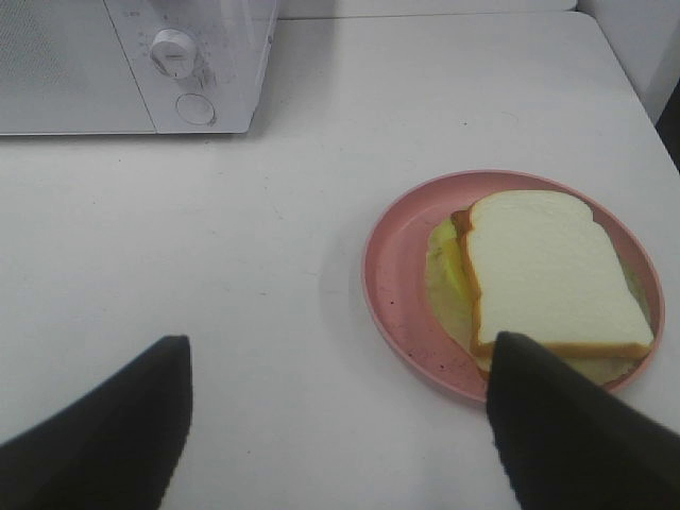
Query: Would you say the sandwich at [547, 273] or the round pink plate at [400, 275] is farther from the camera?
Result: round pink plate
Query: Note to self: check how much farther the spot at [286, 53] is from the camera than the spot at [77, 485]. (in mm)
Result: 573
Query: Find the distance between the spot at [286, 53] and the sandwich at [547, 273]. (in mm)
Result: 428
